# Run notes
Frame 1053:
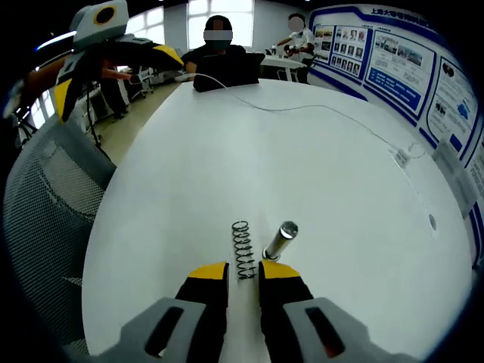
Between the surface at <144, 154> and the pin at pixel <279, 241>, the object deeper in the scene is the surface at <144, 154>.
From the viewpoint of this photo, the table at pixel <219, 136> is 9.7in away.
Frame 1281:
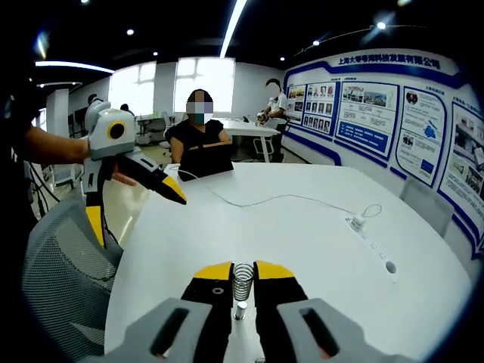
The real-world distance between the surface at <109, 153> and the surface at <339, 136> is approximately 114.4in.
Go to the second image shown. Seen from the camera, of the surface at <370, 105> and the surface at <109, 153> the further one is the surface at <370, 105>.
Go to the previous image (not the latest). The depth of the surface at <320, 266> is 4.9in.
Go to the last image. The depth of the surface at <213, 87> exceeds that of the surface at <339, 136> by 55.3in.
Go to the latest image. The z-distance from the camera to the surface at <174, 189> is 8.2in.
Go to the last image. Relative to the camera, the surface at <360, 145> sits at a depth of 73.7in.
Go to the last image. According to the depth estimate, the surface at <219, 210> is 16.2in from the camera.
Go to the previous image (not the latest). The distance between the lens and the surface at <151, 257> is 4.8in.
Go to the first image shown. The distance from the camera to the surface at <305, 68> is 66.0in.
